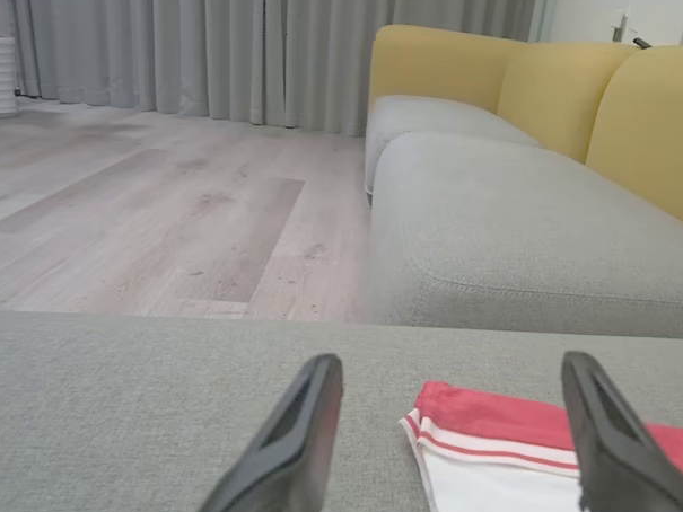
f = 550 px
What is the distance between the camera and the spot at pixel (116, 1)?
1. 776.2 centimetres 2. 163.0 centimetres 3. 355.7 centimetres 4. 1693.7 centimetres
3

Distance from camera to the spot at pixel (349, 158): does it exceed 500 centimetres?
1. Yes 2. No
2

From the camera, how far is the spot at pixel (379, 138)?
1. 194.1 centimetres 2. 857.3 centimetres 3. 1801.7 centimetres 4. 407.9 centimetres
1

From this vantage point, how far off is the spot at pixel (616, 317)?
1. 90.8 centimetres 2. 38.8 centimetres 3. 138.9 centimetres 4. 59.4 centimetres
4

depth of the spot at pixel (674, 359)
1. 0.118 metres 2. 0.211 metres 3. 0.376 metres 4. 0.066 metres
3

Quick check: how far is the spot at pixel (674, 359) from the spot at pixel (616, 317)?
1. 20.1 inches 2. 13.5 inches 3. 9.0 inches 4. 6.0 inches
3

